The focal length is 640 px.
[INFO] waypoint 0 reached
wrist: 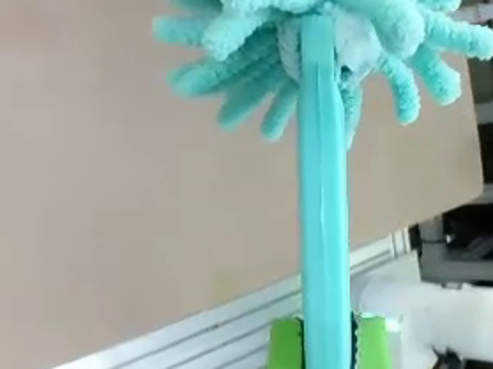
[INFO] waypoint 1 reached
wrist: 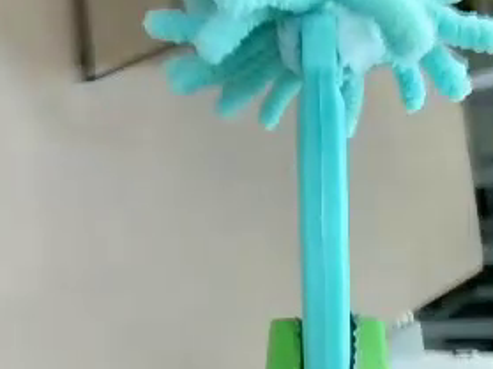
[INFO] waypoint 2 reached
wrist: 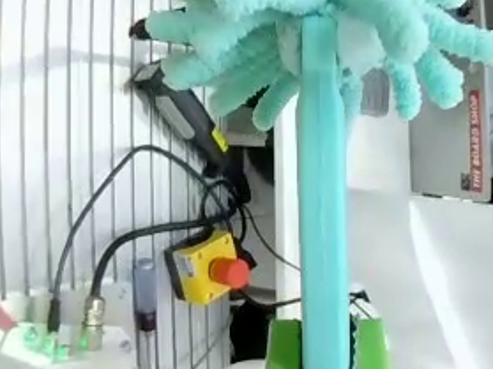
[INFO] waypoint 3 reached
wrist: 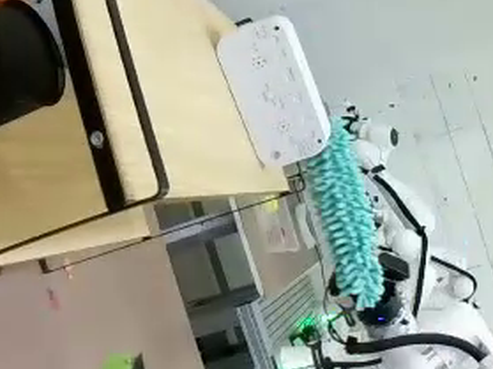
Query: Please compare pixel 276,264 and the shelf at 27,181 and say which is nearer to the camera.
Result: the shelf at 27,181
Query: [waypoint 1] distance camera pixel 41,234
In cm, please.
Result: 55.8 centimeters
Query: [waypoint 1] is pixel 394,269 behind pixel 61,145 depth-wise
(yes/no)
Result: yes
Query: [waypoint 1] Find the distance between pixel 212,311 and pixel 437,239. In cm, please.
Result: 51.5 centimeters
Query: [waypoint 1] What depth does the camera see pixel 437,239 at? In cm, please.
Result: 105.6 centimeters
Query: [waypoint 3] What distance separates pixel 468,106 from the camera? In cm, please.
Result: 355.5 centimeters
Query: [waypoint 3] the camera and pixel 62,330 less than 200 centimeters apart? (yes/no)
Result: yes
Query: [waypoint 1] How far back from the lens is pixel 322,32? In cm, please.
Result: 12.6 centimeters
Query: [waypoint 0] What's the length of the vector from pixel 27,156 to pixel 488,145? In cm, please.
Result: 238.1 centimeters
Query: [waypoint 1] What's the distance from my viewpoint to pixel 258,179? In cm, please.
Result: 76.2 centimeters
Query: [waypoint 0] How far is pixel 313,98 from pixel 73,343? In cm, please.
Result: 54.3 centimeters
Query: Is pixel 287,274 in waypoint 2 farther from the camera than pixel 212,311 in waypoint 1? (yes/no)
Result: yes
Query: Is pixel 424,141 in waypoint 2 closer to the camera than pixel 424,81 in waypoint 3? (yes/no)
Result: yes
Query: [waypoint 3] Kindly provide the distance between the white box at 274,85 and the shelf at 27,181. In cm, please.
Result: 24.3 centimeters
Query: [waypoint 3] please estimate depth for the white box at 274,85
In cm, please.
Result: 59.5 centimeters
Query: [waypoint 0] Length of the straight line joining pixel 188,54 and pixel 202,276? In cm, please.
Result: 24.7 centimeters
